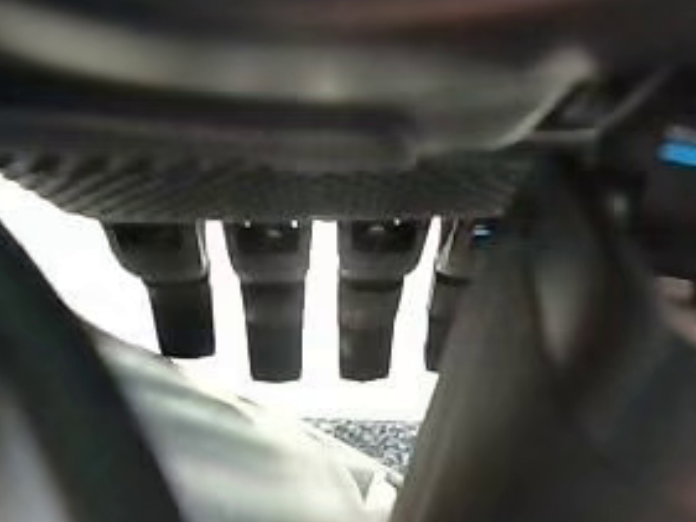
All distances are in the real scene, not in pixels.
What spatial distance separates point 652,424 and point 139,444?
43mm

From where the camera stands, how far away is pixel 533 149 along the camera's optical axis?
2.70 inches

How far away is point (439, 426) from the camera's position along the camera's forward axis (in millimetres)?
79

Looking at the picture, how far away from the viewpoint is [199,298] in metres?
0.146

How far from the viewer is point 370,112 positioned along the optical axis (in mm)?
64

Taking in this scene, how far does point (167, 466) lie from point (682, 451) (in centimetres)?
4.6

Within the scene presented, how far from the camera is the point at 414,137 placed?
0.067 metres

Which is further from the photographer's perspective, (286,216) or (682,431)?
(286,216)

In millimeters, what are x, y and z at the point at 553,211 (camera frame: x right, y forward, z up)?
(18, 66, 4)

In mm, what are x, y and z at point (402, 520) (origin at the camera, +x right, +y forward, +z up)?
(7, 84, -30)

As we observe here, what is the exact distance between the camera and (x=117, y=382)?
2.61 inches

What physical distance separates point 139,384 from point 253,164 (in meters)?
0.024

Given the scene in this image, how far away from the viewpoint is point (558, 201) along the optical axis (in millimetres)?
66

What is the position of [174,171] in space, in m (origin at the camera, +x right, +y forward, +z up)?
(-0.017, 0.078, 0.008)

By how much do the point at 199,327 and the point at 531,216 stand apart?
0.309ft

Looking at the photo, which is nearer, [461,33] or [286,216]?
[461,33]

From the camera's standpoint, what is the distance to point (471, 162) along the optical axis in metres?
0.073

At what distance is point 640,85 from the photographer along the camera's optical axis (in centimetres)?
6.0

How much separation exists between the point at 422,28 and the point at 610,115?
0.057 feet
